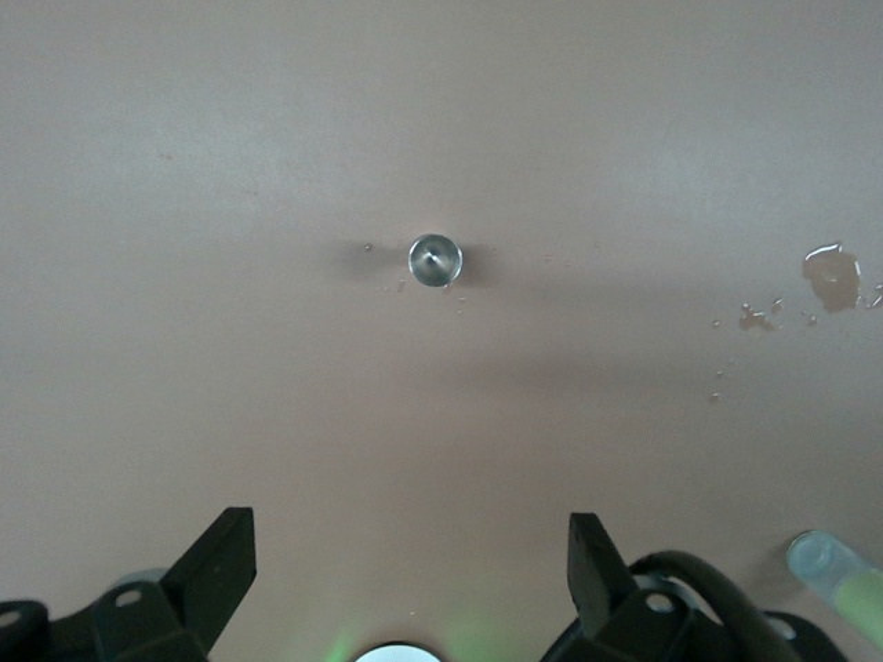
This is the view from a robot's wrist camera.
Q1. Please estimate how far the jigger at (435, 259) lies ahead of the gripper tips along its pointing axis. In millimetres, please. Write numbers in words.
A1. Four hundred two millimetres.

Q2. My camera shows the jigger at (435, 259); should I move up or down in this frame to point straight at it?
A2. Up.

